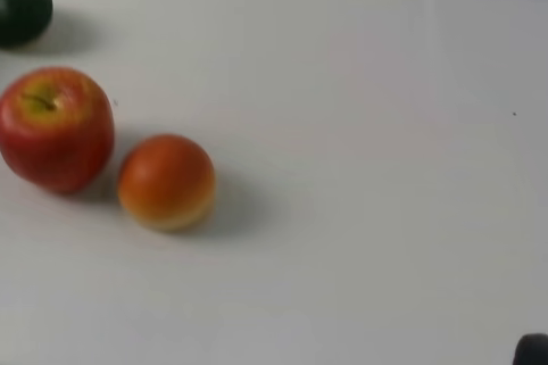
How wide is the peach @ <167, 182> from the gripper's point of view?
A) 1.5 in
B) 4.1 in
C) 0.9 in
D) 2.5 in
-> D)
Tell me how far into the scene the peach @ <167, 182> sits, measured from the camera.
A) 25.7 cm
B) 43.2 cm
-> B)
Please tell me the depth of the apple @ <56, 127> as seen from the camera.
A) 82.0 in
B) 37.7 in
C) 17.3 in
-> C)
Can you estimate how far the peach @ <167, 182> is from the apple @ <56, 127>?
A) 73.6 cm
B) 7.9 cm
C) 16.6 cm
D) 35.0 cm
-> B)
